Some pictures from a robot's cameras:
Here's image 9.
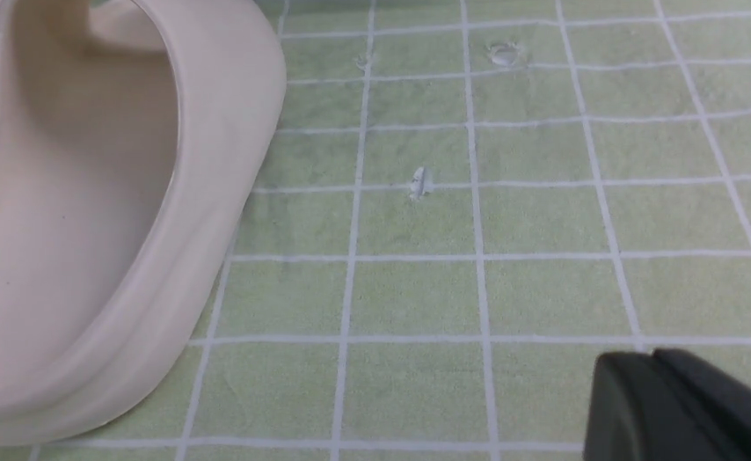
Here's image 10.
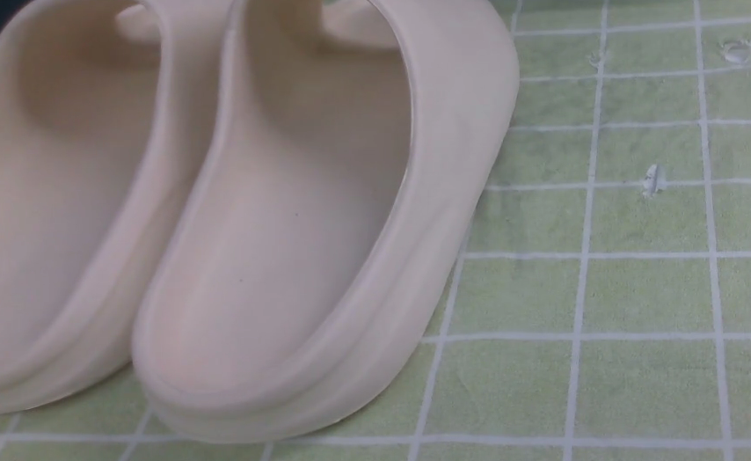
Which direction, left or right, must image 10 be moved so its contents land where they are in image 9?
left
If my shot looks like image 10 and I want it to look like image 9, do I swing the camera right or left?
right
